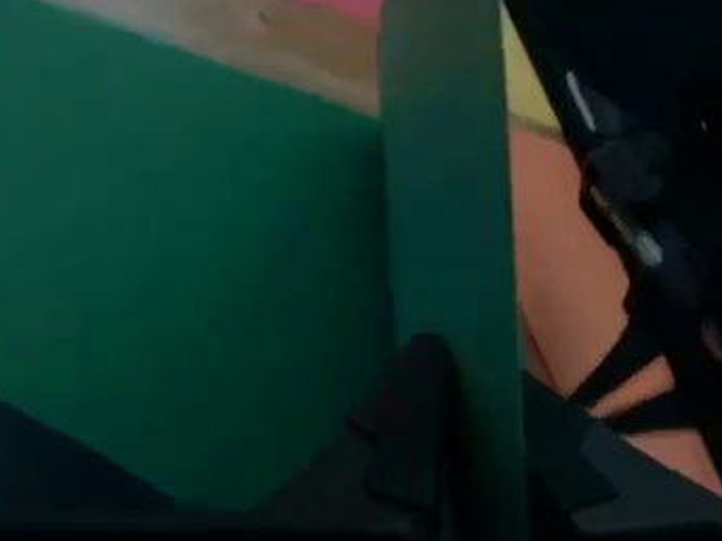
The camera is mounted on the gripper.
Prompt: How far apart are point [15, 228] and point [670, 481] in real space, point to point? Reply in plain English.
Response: Taking depth into account, point [15, 228] and point [670, 481] are 12.6 cm apart.

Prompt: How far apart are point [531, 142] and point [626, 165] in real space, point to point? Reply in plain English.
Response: Taking depth into account, point [531, 142] and point [626, 165] are 15.2 cm apart.

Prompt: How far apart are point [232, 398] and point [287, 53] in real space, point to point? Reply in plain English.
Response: Taking depth into account, point [232, 398] and point [287, 53] are 13.8 cm apart.

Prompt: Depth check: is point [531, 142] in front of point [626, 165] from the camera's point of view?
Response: no

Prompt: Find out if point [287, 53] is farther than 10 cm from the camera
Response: yes

